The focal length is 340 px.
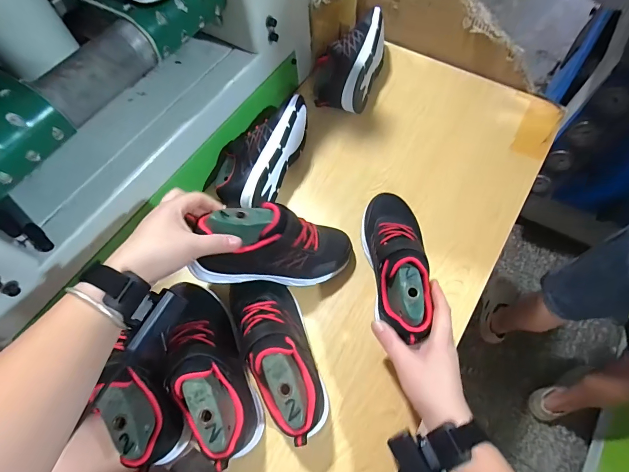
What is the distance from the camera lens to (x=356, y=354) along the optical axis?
0.466m

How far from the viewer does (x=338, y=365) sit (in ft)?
1.515

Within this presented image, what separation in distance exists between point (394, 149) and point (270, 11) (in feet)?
0.980

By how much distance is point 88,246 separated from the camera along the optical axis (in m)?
0.439

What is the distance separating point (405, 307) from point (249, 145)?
342 millimetres

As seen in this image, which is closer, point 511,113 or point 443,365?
point 443,365

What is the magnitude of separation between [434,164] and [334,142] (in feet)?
0.605

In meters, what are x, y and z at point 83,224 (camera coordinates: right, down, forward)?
(-0.294, -0.015, 0.430)

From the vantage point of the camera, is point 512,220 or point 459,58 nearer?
point 512,220

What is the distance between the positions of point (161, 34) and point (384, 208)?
15.09 inches

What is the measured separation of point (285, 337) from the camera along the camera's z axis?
392mm

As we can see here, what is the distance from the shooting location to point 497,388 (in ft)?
3.543

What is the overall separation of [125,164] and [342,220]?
12.96 inches

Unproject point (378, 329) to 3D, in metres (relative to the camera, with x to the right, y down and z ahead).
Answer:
(0.078, 0.113, 0.409)

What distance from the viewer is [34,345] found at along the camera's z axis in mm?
271

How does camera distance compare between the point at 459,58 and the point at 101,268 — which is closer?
the point at 101,268

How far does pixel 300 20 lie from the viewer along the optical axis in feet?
1.951

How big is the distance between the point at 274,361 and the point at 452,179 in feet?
1.380

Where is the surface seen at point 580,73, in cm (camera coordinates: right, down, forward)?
(84.9, -51.9, 107.7)

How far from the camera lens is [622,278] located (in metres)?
0.582

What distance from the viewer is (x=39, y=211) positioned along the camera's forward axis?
0.431m

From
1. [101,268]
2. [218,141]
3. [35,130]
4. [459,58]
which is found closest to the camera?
[101,268]

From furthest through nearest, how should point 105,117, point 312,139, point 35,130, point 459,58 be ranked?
point 459,58 > point 312,139 > point 105,117 > point 35,130
